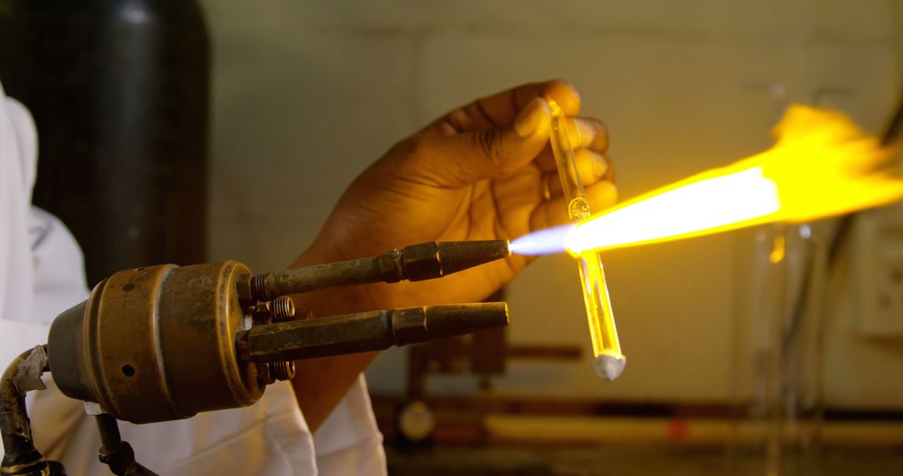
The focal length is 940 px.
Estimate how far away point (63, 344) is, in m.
0.419
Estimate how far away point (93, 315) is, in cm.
41.1
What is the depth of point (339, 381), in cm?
65.0
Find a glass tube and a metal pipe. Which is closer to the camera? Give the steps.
Glass tube: pixel (587, 260), depth ≈ 49.2 cm
Metal pipe: pixel (374, 270), depth ≈ 42.5 cm
Comparison: 42.5 < 49.2
Closer: metal pipe
